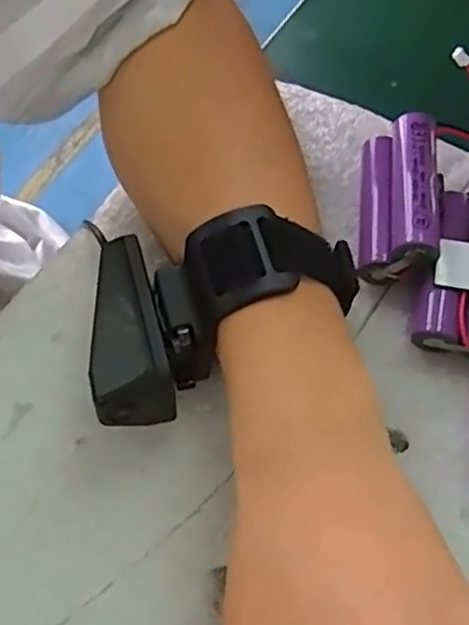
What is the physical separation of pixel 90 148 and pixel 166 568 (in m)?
1.187

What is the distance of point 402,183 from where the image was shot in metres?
0.264

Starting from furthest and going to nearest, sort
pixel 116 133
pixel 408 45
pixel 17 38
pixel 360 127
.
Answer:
pixel 408 45 > pixel 360 127 > pixel 116 133 > pixel 17 38

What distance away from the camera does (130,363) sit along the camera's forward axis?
22.8 centimetres

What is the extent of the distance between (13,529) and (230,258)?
126mm

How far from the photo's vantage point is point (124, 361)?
23.0cm

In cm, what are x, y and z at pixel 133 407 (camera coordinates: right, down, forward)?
(-3.5, 3.3, 23.2)

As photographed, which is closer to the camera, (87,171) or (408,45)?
(408,45)

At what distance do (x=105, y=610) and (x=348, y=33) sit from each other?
411mm

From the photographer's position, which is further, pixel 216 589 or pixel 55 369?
pixel 55 369

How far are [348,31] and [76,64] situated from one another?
0.268 m

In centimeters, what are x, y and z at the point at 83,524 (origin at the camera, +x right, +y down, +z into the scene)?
(-5.5, 7.7, 24.6)

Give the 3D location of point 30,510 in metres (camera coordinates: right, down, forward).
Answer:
(-0.075, 0.073, 0.249)

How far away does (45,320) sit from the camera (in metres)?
0.284

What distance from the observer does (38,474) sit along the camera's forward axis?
10.02 inches

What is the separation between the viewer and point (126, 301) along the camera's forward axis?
0.245 metres

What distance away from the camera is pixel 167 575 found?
23.7 centimetres

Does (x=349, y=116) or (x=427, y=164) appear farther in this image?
(x=349, y=116)

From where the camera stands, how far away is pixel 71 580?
23.7 cm

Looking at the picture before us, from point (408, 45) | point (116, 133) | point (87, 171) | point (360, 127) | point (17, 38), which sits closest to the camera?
point (17, 38)

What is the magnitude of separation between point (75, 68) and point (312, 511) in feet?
0.668

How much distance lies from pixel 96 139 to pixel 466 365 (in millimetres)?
1162

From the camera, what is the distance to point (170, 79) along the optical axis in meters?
0.268
